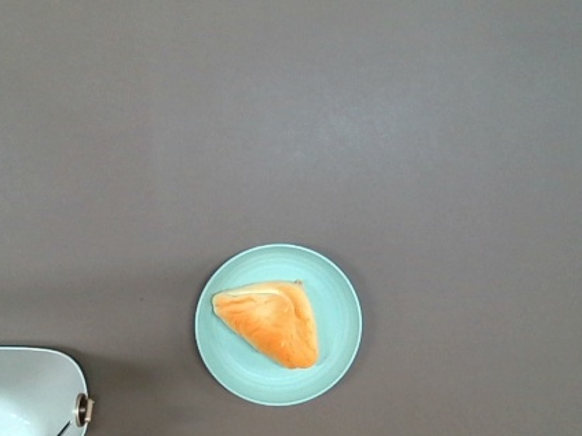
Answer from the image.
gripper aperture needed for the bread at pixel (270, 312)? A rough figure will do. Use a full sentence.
The bread at pixel (270, 312) measures 93 mm across.
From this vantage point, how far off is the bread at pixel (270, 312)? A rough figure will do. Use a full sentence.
The image puts the bread at pixel (270, 312) at a depth of 609 mm.
